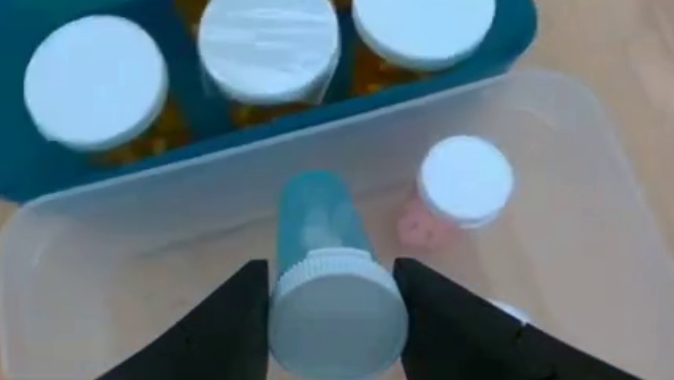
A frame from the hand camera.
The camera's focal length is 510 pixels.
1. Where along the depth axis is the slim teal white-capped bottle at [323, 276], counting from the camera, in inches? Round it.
~3 inches
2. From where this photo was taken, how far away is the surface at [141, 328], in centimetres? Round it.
~20 centimetres
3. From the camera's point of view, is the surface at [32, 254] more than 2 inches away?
yes
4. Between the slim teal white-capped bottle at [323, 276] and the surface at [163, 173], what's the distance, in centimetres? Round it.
~8 centimetres
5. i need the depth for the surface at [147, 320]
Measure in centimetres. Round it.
~20 centimetres
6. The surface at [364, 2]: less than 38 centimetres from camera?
yes
